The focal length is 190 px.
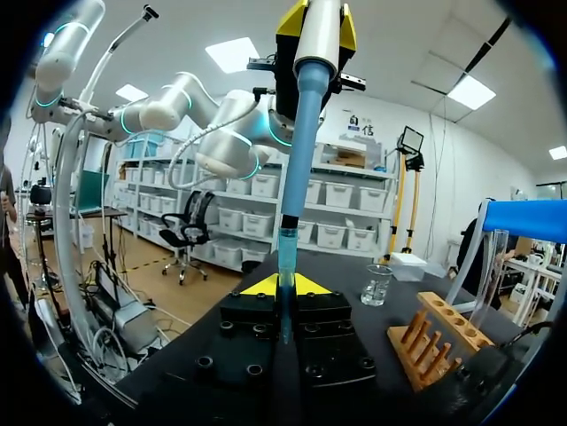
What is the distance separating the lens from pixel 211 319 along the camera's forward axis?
0.246m

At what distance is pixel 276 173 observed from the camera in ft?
7.397

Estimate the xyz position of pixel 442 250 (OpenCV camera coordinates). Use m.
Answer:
(2.238, 0.623, 1.947)

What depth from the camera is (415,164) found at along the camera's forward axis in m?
1.682

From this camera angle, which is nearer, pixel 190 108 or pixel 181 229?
pixel 190 108

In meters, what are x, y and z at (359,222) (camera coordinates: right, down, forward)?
(0.869, 0.179, 2.136)

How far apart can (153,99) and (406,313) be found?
0.819m

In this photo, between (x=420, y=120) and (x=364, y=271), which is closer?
(x=364, y=271)

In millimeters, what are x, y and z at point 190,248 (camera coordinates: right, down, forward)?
(-1245, 525, 2158)

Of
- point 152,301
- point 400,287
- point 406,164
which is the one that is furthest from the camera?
point 406,164

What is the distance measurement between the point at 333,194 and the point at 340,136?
0.973m

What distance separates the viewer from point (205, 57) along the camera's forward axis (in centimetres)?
166.3

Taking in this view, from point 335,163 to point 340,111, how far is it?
101.7cm

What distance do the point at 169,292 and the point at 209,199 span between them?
101.1 centimetres

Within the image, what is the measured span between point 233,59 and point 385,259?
2853 millimetres

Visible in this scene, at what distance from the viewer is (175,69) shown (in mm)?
1827

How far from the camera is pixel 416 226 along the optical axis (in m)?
2.046

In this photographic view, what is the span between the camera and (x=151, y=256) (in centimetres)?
195.2

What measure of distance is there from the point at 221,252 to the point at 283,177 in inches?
42.94

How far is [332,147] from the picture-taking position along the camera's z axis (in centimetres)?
195.0

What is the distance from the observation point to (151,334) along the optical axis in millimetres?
631

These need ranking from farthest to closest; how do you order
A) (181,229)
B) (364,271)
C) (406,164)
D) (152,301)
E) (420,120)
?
1. (420,120)
2. (406,164)
3. (181,229)
4. (152,301)
5. (364,271)
